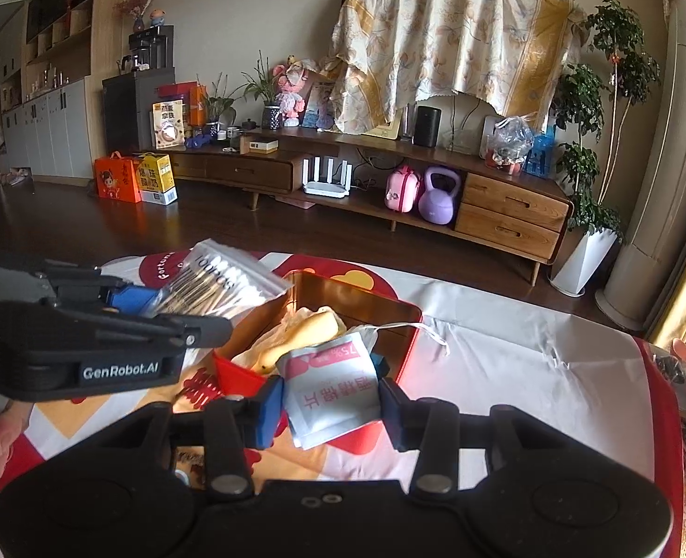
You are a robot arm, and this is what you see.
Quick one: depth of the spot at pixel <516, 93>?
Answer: 1.32 m
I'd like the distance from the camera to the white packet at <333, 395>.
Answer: 0.13 m
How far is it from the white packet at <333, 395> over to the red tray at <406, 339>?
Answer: 0.25 m
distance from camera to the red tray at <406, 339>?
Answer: 0.37 m
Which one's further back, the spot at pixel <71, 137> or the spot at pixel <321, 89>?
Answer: The spot at pixel <71, 137>
